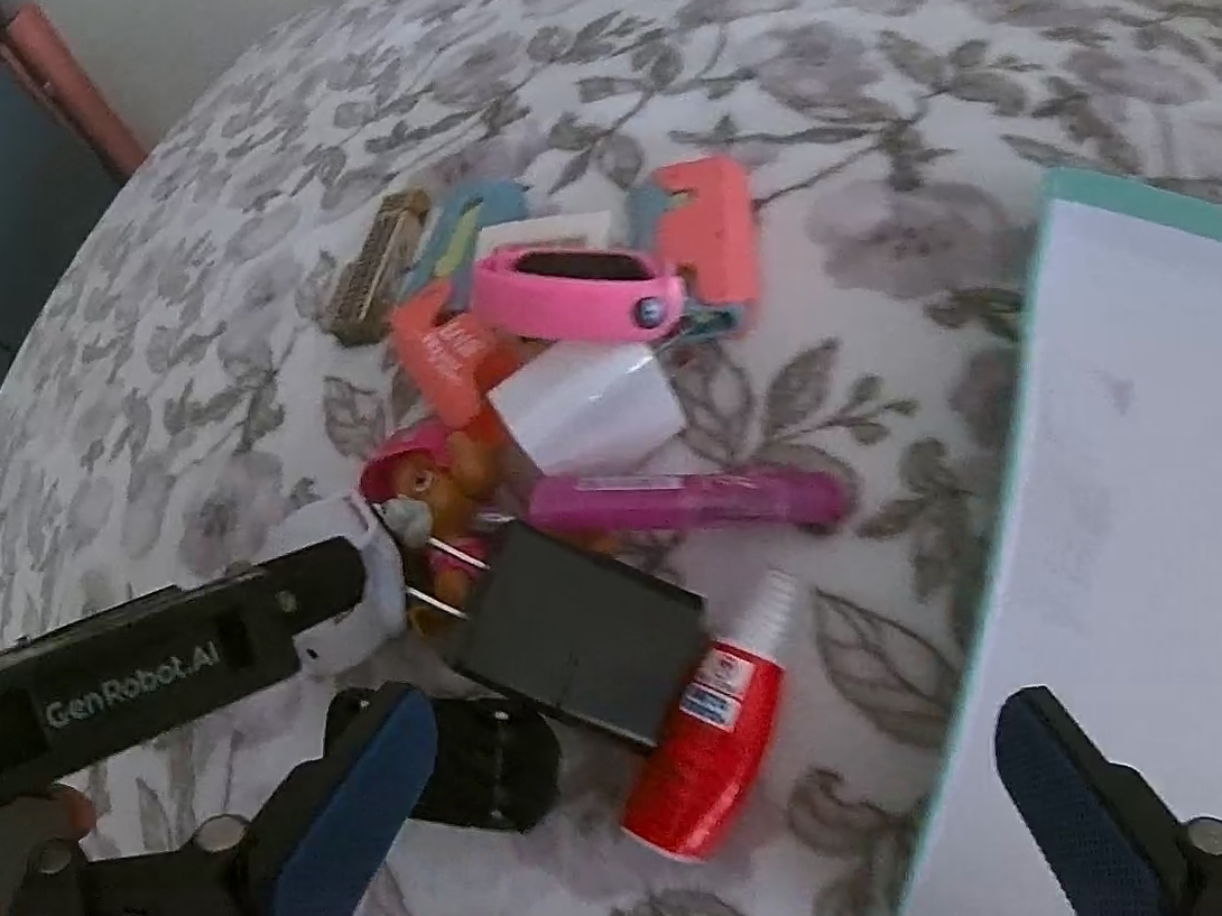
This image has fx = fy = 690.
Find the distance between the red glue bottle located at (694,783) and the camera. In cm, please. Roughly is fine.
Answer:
15 centimetres
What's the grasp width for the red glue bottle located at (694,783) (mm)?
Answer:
23 millimetres
